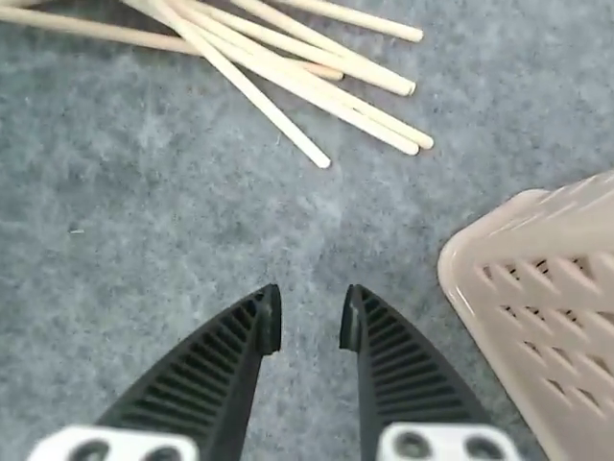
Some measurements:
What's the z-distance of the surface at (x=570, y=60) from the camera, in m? Around 0.22 meters.
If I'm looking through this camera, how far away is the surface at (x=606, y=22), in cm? Around 23 centimeters.
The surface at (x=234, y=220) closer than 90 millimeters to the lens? No.
